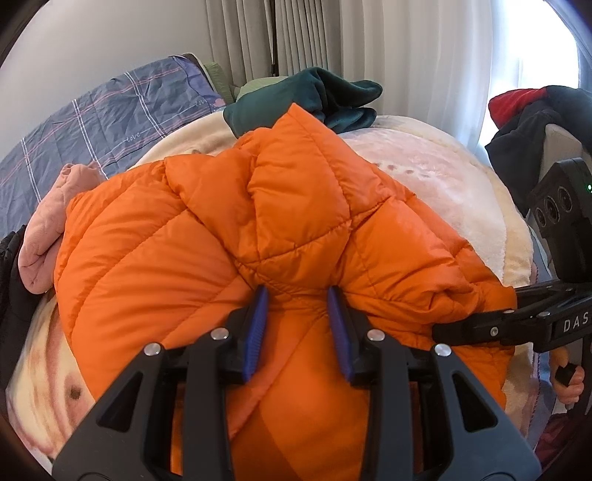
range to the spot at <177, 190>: 5 inches
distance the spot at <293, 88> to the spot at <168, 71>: 39 inches
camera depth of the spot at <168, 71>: 31 inches
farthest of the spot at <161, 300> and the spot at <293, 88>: the spot at <293, 88>
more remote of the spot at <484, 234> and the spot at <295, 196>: the spot at <484, 234>
